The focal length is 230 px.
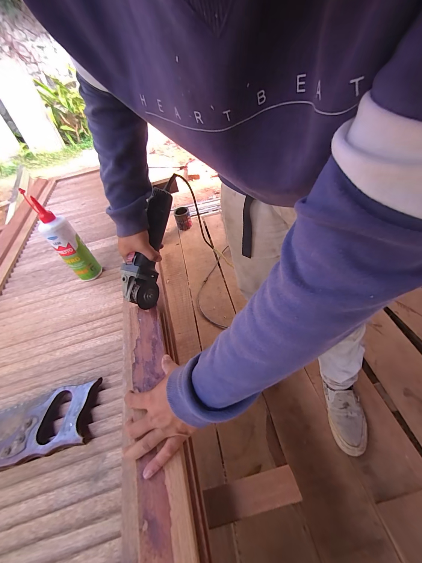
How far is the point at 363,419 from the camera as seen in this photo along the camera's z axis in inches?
28.06

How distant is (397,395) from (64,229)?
1.142 m

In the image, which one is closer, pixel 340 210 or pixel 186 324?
pixel 340 210

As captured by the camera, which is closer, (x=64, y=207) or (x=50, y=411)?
(x=50, y=411)

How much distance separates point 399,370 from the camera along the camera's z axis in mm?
816

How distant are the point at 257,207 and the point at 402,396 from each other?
84.4 centimetres

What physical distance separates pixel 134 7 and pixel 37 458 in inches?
22.91

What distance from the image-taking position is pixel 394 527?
1.871ft

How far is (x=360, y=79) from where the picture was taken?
0.122 metres

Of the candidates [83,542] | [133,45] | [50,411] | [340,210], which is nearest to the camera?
[340,210]

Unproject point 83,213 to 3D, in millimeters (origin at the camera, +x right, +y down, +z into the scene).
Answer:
(-528, -282, 932)

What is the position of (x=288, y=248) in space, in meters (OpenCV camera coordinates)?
(0.063, -0.027, 0.182)

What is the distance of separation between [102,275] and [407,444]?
3.454 feet

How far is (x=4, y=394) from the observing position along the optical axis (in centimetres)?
47.0

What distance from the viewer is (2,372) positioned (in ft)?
1.638

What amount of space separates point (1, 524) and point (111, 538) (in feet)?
0.573

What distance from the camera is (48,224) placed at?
0.522 m

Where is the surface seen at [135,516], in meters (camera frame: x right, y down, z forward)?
(-0.102, 0.318, 0.310)

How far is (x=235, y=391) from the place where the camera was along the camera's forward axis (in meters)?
0.240

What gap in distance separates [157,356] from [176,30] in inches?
16.39

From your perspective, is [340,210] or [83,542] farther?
[83,542]

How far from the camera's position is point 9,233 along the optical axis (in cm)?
83.5

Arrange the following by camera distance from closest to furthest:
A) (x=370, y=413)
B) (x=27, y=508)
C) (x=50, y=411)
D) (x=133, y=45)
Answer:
(x=133, y=45) → (x=27, y=508) → (x=50, y=411) → (x=370, y=413)
